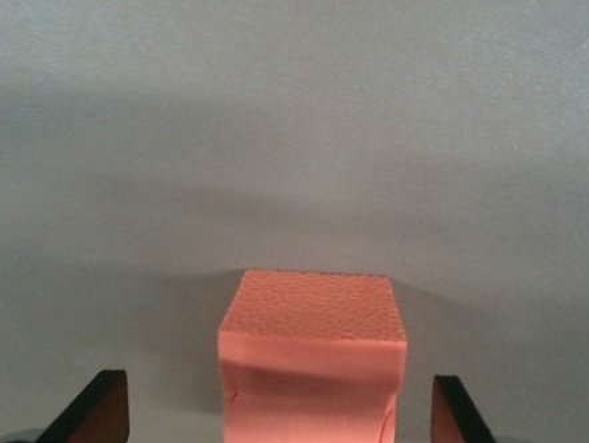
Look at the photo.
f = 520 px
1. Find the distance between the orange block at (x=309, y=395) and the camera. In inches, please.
6.4 inches
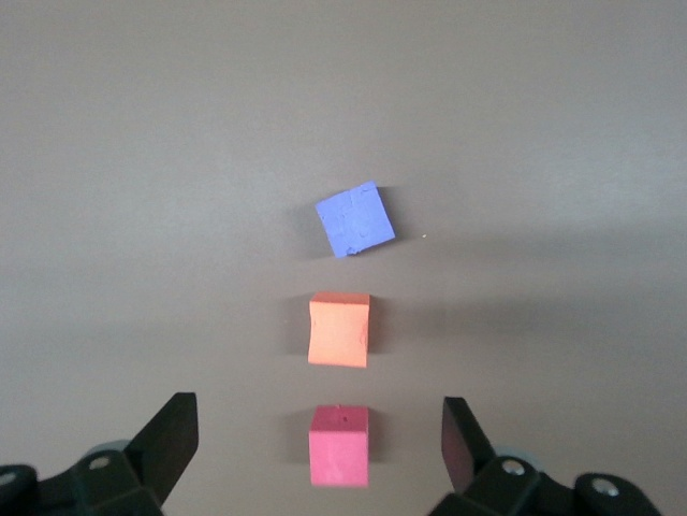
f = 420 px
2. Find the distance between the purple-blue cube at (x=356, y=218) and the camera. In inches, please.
15.7 inches
